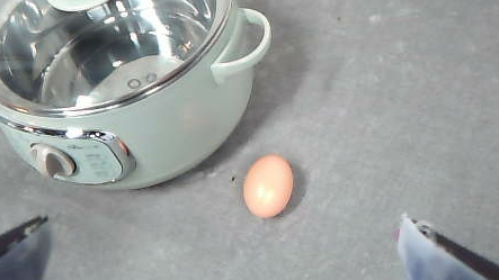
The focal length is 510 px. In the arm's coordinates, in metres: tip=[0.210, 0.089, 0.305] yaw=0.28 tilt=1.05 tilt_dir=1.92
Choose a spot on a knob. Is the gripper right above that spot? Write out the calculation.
Knob: pixel (52, 162)
Going straight down, the gripper lands: below the image
Gap right in the image ≈ -0.179 m
Gap up in the image ≈ 0.178 m
Image right, in the arm's axes = (cos(yaw), sin(yaw)) = (cos(0.28), sin(0.28)) = (0.961, 0.276)
Image up, in the arm's axes = (-sin(yaw), cos(yaw)) = (-0.276, 0.961)
Move = gap right * image right + gap up * image up = -0.179 * (0.961, 0.276) + 0.178 * (-0.276, 0.961) = (-0.221, 0.122) m
New position = tip + move = (0.210, 0.089) + (-0.221, 0.122) = (-0.011, 0.211) m
Distance to move = sqrt((-0.221)^2 + 0.122^2) = 0.252 m
Lined up (within 0.02 m)? 0.252 >= 0.02, so no
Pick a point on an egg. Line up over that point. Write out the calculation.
Egg: pixel (269, 178)
Going straight down, the gripper lands: below the image
Gap right in the image ≈ -0.002 m
Gap up in the image ≈ 0.177 m
Image right, in the arm's axes = (cos(yaw), sin(yaw)) = (cos(0.28), sin(0.28)) = (0.961, 0.276)
Image up, in the arm's axes = (-sin(yaw), cos(yaw)) = (-0.276, 0.961)
Move = gap right * image right + gap up * image up = -0.002 * (0.961, 0.276) + 0.177 * (-0.276, 0.961) = (-0.051, 0.170) m
New position = tip + move = (0.210, 0.089) + (-0.051, 0.170) = (0.159, 0.259) m
Distance to move = sqrt((-0.051)^2 + 0.170^2) = 0.177 m
Lined up already (within 0.02 m)? 0.177 >= 0.02, so no
